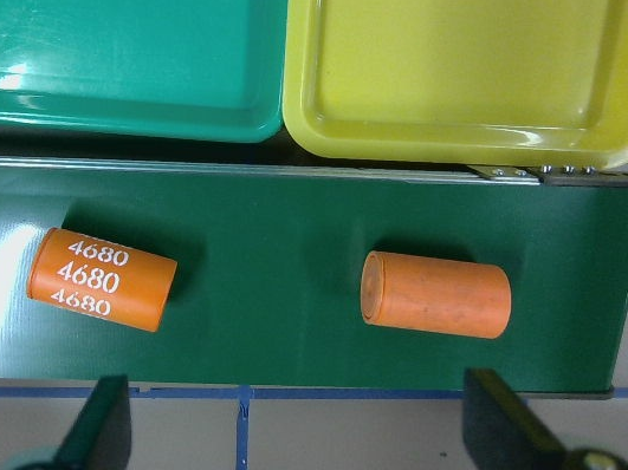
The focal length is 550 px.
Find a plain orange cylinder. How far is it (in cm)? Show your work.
Pixel: (408, 292)
Edge pixels: (361, 286), (510, 304)
Size in pixels = sqrt((510 - 361)**2 + (304 - 286)**2) = 150 px
Physical size ~ 9.0 cm
Distance from the camera = focal length * physical size / size in pixels = 550 * 9.0 / 150 = 33.0 cm
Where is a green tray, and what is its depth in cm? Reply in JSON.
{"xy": [116, 18], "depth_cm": 38.3}
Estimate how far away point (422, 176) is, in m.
0.353
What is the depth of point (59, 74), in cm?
39.2
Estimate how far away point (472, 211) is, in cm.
35.2
